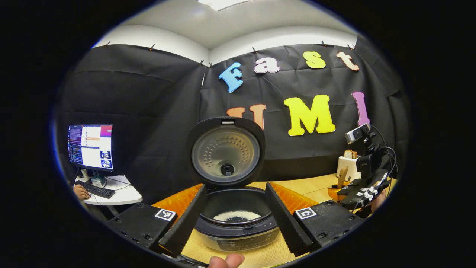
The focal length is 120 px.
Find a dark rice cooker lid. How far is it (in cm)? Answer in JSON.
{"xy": [225, 140], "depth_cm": 31.0}
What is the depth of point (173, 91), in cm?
82.0
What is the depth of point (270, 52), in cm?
77.5
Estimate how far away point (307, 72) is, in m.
0.623
